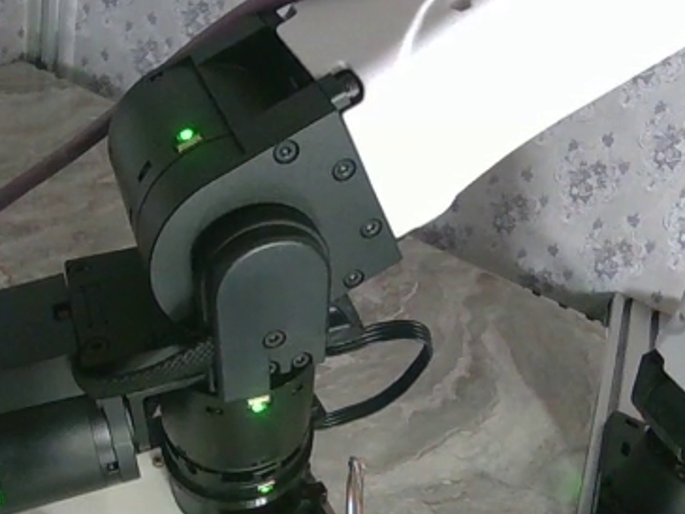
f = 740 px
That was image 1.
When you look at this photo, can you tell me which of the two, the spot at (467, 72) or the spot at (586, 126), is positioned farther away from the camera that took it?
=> The spot at (586, 126)
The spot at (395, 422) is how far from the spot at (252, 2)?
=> 36.1 centimetres
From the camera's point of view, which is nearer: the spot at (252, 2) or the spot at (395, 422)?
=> The spot at (252, 2)
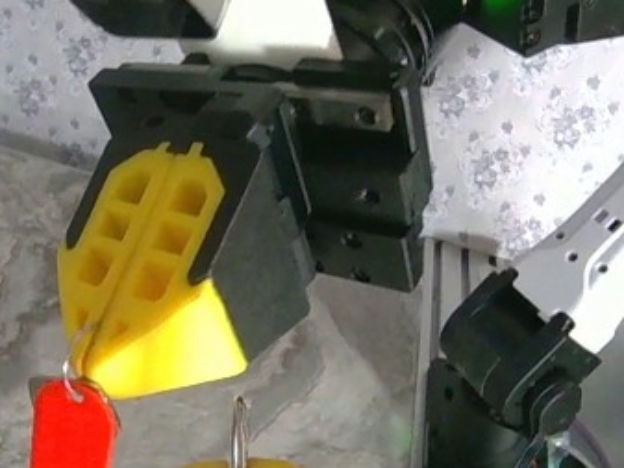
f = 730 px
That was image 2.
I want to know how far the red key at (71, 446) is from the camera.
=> 17.3 centimetres
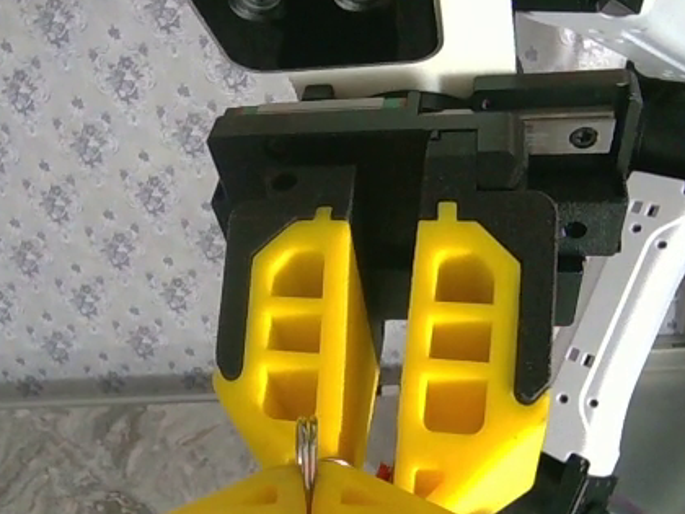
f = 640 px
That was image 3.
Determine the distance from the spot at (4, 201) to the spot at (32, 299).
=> 13.2 centimetres
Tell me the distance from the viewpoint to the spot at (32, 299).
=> 77.1 centimetres
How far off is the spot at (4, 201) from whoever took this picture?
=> 71.0 centimetres
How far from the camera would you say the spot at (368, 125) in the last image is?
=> 13.9 centimetres
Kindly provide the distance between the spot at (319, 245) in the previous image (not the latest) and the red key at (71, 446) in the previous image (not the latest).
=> 9.3 centimetres
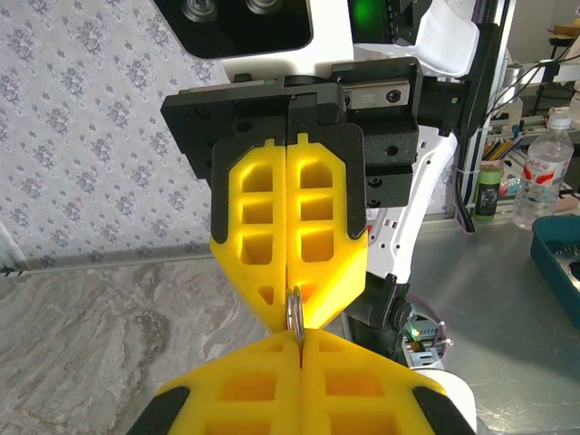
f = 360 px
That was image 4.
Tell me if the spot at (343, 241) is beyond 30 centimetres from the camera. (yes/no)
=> No
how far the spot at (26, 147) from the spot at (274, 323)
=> 79.0 centimetres
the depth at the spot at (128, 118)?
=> 66.0 centimetres
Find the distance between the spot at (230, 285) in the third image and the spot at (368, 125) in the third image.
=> 4.5 centimetres
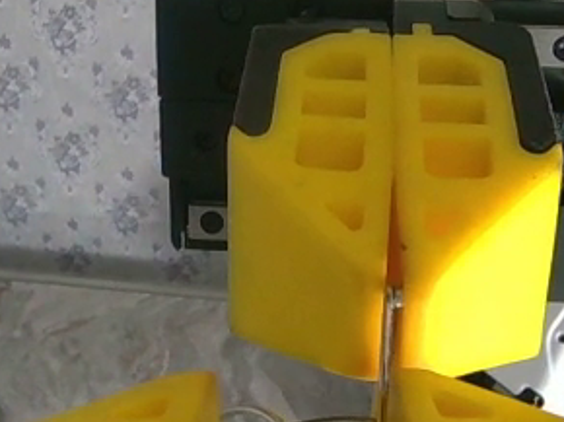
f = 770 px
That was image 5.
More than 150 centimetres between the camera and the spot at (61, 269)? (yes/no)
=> No
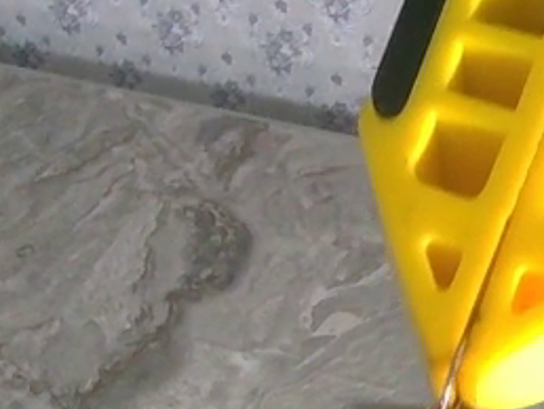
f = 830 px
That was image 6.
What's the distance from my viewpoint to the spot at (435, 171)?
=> 11.4 centimetres
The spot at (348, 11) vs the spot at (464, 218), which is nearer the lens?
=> The spot at (464, 218)
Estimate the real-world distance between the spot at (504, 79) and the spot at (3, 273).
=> 54.7 centimetres
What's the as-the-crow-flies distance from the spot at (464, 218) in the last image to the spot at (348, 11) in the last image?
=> 69.8 centimetres
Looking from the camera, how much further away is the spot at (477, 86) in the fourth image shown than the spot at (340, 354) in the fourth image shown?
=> 32.4 centimetres
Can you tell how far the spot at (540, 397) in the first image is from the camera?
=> 59.4 centimetres
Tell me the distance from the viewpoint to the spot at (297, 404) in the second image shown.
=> 55.9 centimetres
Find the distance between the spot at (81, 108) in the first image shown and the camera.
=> 80.2 centimetres
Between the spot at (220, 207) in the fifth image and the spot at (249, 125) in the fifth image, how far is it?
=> 6.8 centimetres
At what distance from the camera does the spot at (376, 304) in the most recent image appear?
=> 57.2 centimetres
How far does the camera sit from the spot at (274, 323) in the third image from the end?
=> 10.5 centimetres
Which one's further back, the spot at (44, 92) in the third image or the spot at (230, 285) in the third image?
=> The spot at (44, 92) in the third image
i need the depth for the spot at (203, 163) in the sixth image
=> 72.1 centimetres
